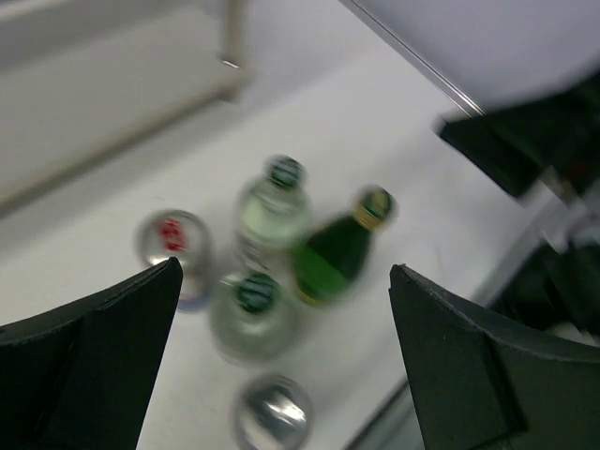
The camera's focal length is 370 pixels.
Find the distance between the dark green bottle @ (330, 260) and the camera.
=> 31 centimetres
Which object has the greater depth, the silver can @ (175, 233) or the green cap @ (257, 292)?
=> the silver can
